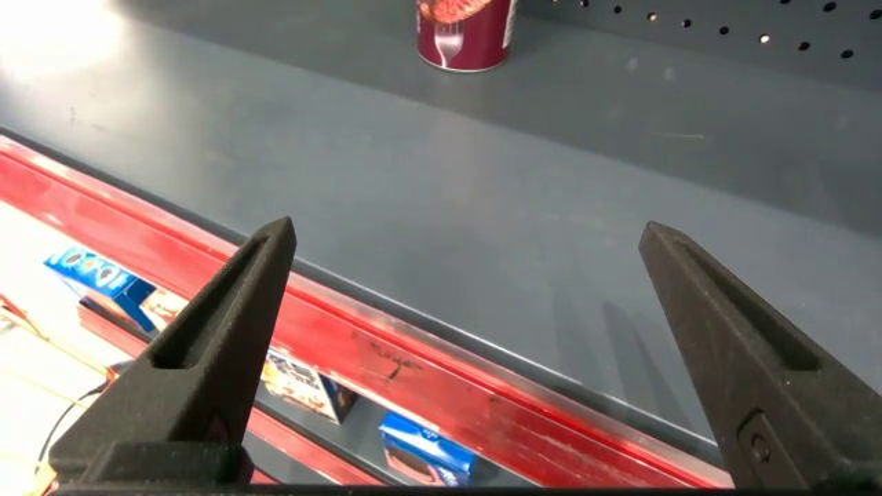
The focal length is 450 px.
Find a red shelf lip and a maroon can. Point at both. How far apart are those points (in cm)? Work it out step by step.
Red shelf lip: at (558, 442), depth ≈ 16.8 cm
Maroon can: at (463, 26), depth ≈ 26.8 cm
Difference in the image plane ≈ 20.7 cm
Depth difference = 26.8 − 16.8 = 10.0 cm
Total distance = √(difference in the image plane² + depth difference²) = √(20.7² + 10.0²) = 23.0 cm
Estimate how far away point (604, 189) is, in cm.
22.2
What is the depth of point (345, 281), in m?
0.189
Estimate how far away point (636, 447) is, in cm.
14.9
